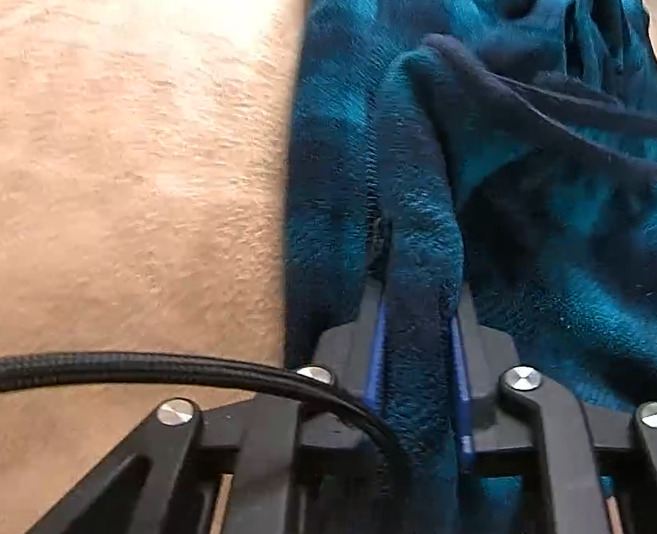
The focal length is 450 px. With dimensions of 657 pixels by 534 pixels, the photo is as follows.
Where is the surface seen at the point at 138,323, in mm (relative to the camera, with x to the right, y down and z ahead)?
(-56, 18, 123)

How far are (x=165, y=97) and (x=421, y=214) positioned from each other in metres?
0.101

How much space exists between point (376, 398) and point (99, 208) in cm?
10.2

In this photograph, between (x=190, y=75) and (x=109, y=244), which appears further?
(x=190, y=75)

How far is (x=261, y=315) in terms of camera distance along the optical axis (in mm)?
137

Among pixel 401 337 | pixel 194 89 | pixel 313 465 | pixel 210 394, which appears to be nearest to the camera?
pixel 313 465

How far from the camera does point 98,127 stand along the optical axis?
13.3cm

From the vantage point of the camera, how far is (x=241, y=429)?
78 mm

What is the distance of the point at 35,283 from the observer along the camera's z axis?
114 millimetres

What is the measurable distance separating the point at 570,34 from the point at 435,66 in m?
0.138

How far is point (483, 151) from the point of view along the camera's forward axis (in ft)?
0.423

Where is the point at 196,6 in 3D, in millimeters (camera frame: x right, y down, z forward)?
(-61, -106, 160)

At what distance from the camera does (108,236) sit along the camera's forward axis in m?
0.126

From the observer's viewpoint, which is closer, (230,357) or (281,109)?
(230,357)

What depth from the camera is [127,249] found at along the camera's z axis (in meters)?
0.127

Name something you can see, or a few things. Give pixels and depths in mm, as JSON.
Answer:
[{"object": "tan bed cover", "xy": [50, 84], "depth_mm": 129}]

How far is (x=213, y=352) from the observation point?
5.07 inches
